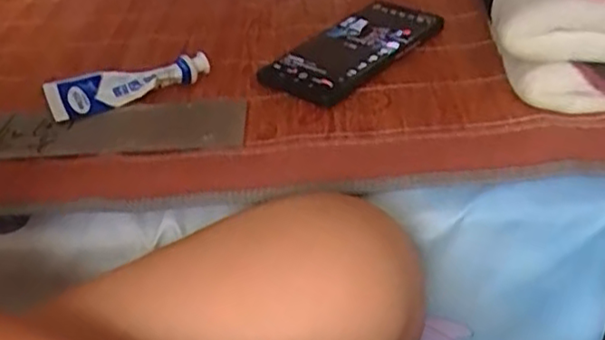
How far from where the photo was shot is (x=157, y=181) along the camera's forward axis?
44.5 centimetres

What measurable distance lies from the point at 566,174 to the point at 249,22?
13.32 inches

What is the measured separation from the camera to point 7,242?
1.397ft

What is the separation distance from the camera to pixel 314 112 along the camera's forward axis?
48.0cm

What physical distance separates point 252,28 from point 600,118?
31.3cm

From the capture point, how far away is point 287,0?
678 mm

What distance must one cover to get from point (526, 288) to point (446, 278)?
5.5cm

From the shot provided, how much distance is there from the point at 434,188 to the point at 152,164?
0.645ft

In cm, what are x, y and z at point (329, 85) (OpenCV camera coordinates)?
(2.0, -6.4, 49.0)

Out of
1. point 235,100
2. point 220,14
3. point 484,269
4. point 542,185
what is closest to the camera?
point 542,185

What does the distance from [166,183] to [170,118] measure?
0.235ft

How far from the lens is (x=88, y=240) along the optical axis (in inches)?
16.82

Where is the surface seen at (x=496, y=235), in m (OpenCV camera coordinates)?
(0.126, 0.042, 0.416)

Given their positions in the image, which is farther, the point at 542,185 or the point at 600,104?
the point at 600,104

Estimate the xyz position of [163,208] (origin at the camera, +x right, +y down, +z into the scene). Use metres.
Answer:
(-0.091, 0.025, 0.423)

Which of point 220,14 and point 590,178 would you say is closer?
point 590,178

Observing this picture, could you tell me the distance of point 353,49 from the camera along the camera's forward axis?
1.738 ft

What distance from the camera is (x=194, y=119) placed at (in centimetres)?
49.1

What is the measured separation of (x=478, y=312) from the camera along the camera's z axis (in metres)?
0.46

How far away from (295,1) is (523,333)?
0.40 metres

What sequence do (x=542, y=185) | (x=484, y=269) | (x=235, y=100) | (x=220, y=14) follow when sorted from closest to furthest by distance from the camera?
(x=542, y=185) → (x=484, y=269) → (x=235, y=100) → (x=220, y=14)

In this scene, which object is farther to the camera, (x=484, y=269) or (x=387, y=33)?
(x=387, y=33)

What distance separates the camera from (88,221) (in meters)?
0.43
